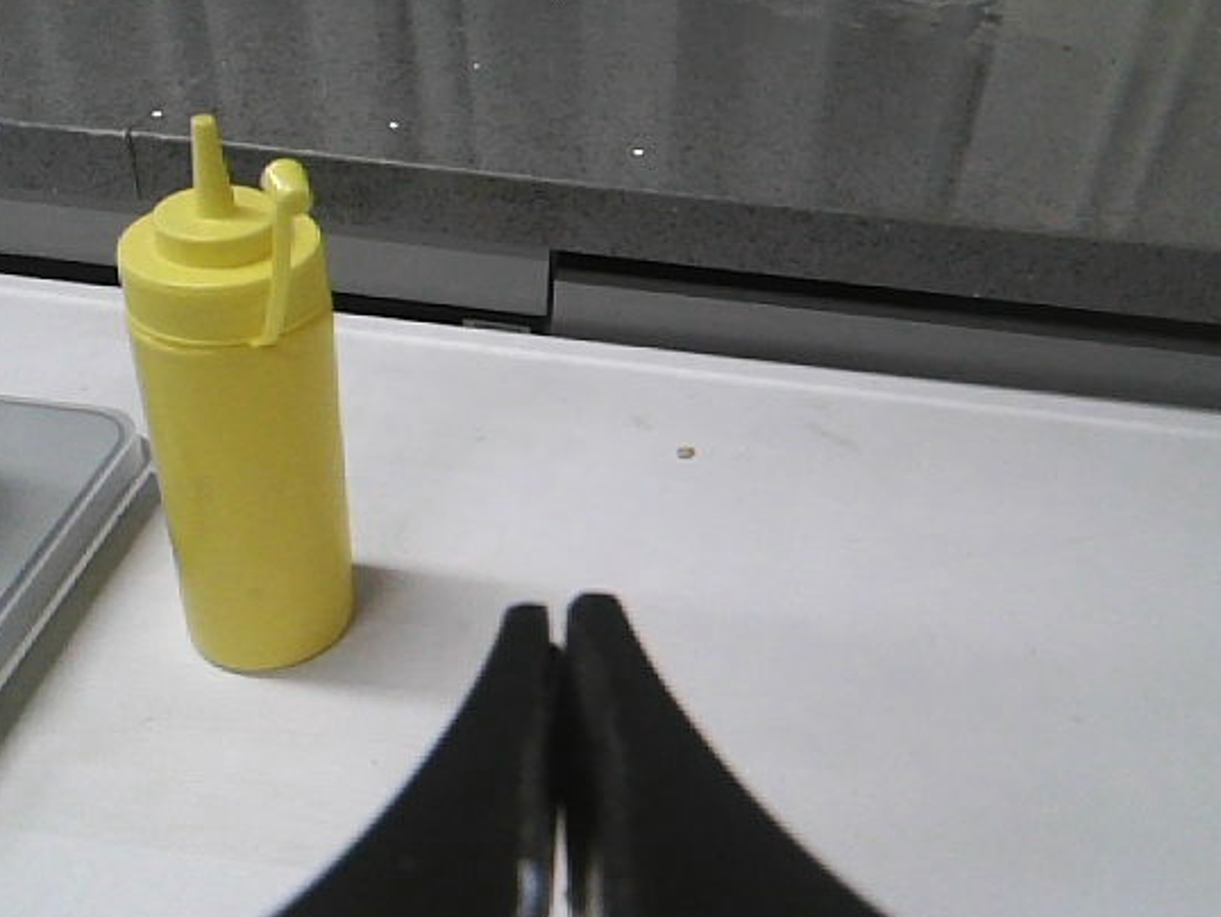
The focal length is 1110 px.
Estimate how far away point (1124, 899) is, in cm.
35.3
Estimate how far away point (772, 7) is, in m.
0.853
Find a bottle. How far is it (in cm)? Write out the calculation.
Position in the image: (221, 268)
Edge pixels: (146, 407), (334, 376)
Span in the image = √((334 − 146)² + (407 − 376)²) = 191 px
True span ≈ 5.9 cm
Depth = focal length × true span ÷ span in the image = 1110 × 5.9 ÷ 191 = 34.3 cm
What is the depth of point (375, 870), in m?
0.069
